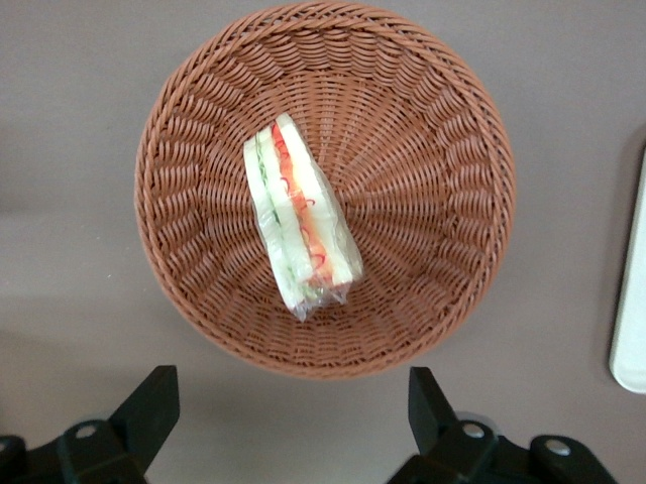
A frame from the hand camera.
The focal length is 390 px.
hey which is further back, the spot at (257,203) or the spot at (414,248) The spot at (414,248) is more distant.
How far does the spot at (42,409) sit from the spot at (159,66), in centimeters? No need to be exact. About 38 cm apart.
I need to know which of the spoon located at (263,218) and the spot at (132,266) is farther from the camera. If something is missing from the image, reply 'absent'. absent
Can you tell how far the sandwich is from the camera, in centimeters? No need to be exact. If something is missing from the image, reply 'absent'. It's 26 cm away.
